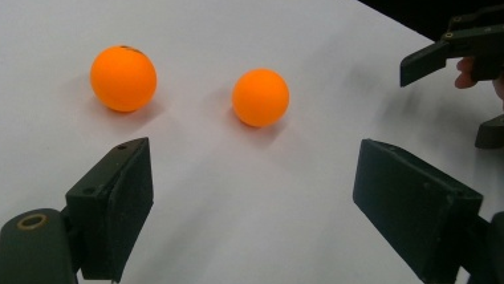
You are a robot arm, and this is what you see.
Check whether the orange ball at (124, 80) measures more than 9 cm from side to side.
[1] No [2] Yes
[1] No
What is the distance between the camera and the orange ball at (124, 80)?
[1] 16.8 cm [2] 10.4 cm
[1] 16.8 cm
